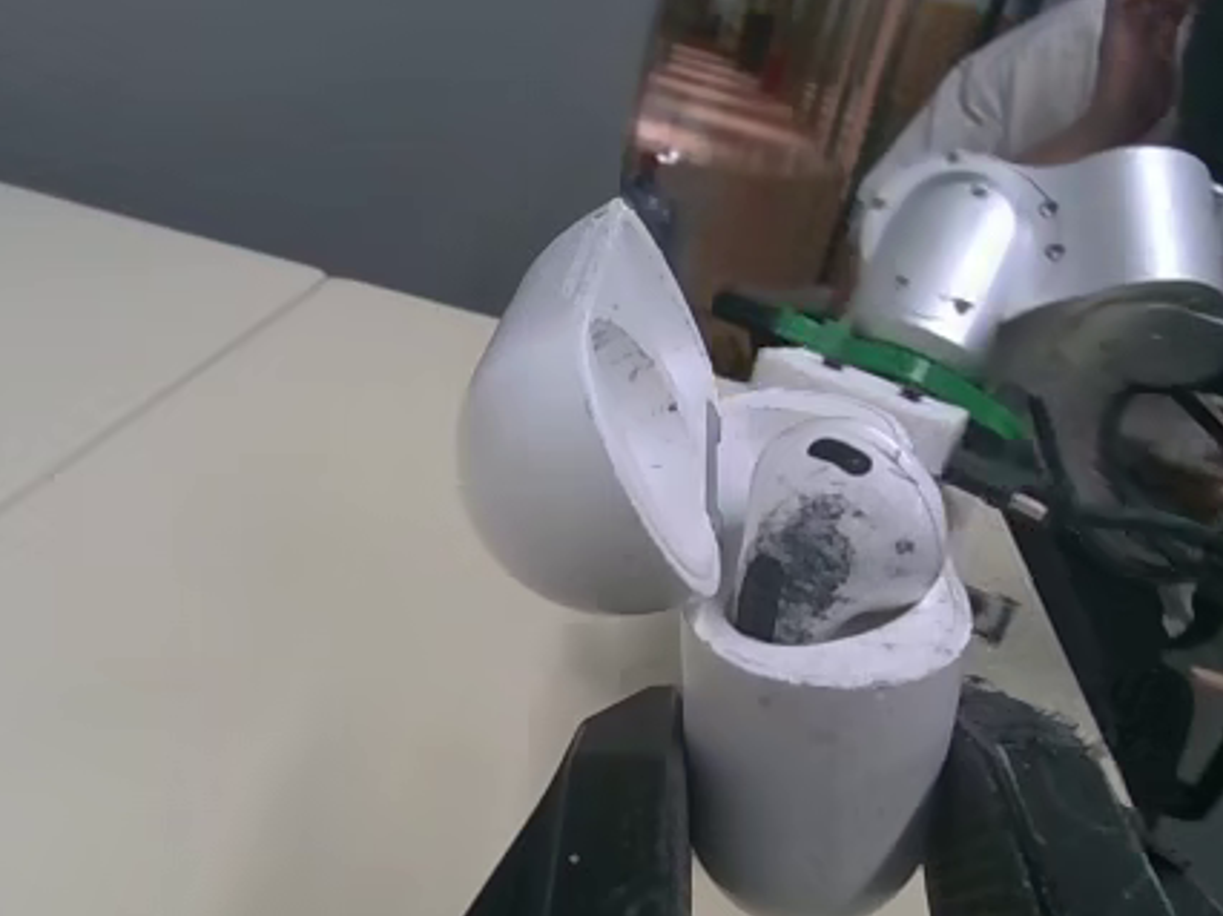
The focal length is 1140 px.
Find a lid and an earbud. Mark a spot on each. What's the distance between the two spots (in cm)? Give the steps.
Lid: at (587, 443), depth ~ 6.9 cm
Earbud: at (842, 524), depth ~ 7.4 cm
Offset across the image ~ 1.7 cm
Depth offset = 7.4 - 6.9 = 0.5 cm
Straight-line distance = sqrt(offset across the image**2 + depth offset**2) = sqrt(1.7**2 + 0.5**2) = 1.8 cm
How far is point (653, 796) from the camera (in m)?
0.073
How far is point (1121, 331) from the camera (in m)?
0.328
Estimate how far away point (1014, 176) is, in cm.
32.7
